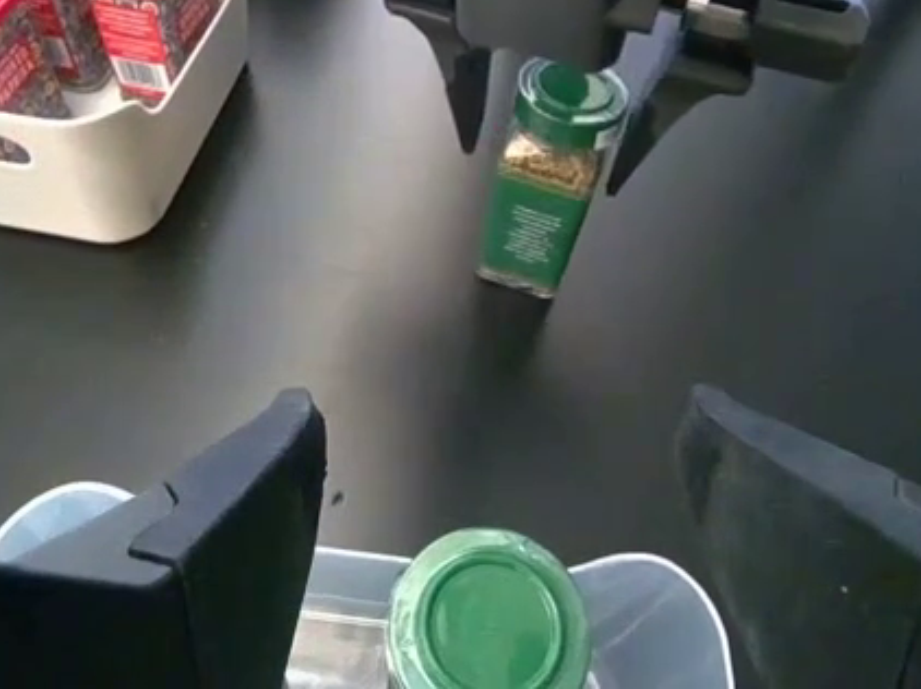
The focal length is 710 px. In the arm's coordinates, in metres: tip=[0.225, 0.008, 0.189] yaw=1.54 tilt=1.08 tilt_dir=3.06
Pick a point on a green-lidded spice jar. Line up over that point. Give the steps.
Green-lidded spice jar: at (487, 620)
Where the gripper would land: (450, 587)
Offset right in the image ~ 0.008 m
Offset up in the image ~ -0.007 m
Image right, in the arm's axes = (cos(yaw), sin(yaw)) = (cos(1.54), sin(1.54)) = (0.031, 1.000)
Image up, in the arm's axes = (-sin(yaw), cos(yaw)) = (-1.000, 0.031)
Move = offset right * image right + offset up * image up = 0.008 * (0.031, 1.000) + (-0.007) * (-1.000, 0.031) = (0.007, 0.008) m
Goal = tip + move = (0.225, 0.008) + (0.007, 0.008) = (0.232, 0.016) m
Length of the move = sqrt(0.007**2 + 0.008**2) = 0.011 m
Already lined up (within 0.02 m)? 0.011 < 0.02, so yes
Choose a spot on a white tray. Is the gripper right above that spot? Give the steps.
White tray: at (90, 195)
Where the gripper would land: (450, 587)
Offset right in the image ~ -0.153 m
Offset up in the image ~ 0.186 m
Image right, in the arm's axes = (cos(yaw), sin(yaw)) = (cos(1.54), sin(1.54)) = (0.031, 1.000)
Image up, in the arm's axes = (-sin(yaw), cos(yaw)) = (-1.000, 0.031)
Move = offset right * image right + offset up * image up = -0.153 * (0.031, 1.000) + 0.186 * (-1.000, 0.031) = (-0.191, -0.147) m
Goal = tip + move = (0.225, 0.008) + (-0.191, -0.147) = (0.034, -0.139) m
Length of the move = sqrt((-0.191)**2 + (-0.147)**2) = 0.241 m
Lined up (within 0.02 m)? 0.241 >= 0.02, so no
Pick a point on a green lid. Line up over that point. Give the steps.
Green lid: at (570, 101)
Where the gripper would land: (450, 587)
Offset right in the image ~ 0.046 m
Offset up in the image ~ 0.184 m
Image right, in the arm's axes = (cos(yaw), sin(yaw)) = (cos(1.54), sin(1.54)) = (0.031, 1.000)
Image up, in the arm's axes = (-sin(yaw), cos(yaw)) = (-1.000, 0.031)
Move = offset right * image right + offset up * image up = 0.046 * (0.031, 1.000) + 0.184 * (-1.000, 0.031) = (-0.183, 0.052) m
Goal = tip + move = (0.225, 0.008) + (-0.183, 0.052) = (0.042, 0.060) m
Length of the move = sqrt((-0.183)**2 + 0.052**2) = 0.190 m
Already lined up (within 0.02 m)? 0.190 >= 0.02, so no
